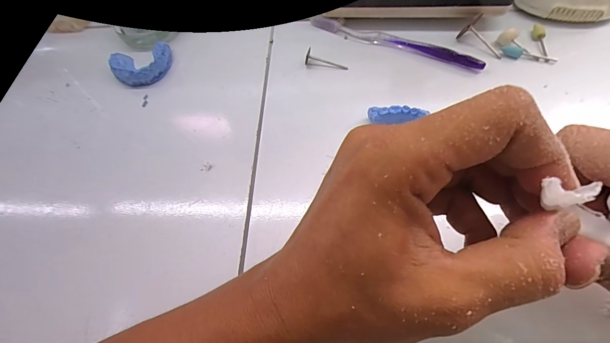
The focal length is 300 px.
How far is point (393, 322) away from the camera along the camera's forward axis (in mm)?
113

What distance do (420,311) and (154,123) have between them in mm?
648

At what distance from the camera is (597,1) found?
0.971ft

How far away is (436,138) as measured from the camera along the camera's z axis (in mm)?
105

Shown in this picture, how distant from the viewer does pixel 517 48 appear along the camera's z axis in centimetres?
29.7

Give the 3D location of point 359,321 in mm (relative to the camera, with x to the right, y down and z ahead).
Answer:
(21, 58, 117)

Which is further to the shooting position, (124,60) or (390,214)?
(124,60)

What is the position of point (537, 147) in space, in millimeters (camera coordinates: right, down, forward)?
(81, -8, 106)

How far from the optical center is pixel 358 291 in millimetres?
115

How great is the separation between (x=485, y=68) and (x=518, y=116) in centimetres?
23.4

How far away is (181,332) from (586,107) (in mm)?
354

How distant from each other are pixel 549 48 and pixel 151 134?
64.9 cm

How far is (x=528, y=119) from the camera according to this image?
10.1 cm

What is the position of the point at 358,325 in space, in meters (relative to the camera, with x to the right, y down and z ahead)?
(0.021, 0.060, 0.118)

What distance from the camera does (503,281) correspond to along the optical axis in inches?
4.16

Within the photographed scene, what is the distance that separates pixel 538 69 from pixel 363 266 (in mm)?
304

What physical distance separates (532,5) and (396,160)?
345 mm

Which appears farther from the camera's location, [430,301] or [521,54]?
[521,54]

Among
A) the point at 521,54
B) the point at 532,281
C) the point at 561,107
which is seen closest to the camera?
the point at 532,281

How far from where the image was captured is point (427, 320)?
0.109m

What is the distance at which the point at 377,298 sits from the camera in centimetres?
11.3

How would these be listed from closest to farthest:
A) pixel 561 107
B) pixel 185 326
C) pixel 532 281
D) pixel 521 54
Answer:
pixel 532 281
pixel 185 326
pixel 561 107
pixel 521 54

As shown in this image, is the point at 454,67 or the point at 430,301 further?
the point at 454,67
